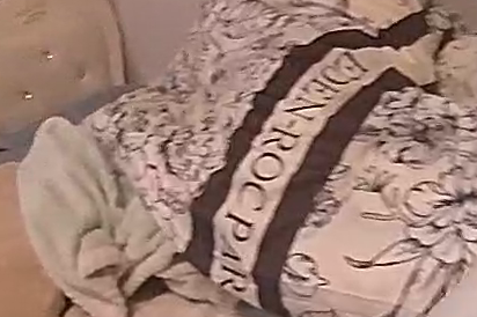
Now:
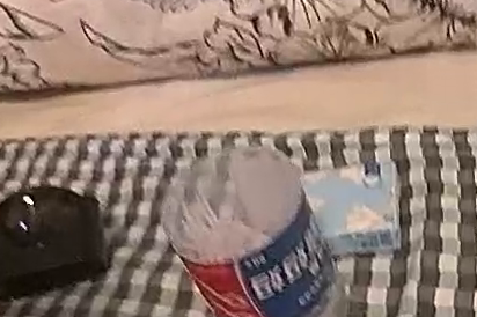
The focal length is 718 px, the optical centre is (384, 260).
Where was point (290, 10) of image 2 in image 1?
out of view
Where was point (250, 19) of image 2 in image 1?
out of view
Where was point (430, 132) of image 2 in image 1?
out of view
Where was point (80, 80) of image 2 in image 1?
out of view
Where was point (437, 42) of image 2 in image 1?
out of view
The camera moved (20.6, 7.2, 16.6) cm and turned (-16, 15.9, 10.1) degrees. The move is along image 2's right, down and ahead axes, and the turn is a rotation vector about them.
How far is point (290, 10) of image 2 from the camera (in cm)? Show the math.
Same point in image 1: out of view, so can't triangulate
Depth by eye ≈ 47.4 cm
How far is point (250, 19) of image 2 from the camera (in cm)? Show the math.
Same point in image 1: out of view, so can't triangulate
Depth by eye ≈ 47.6 cm
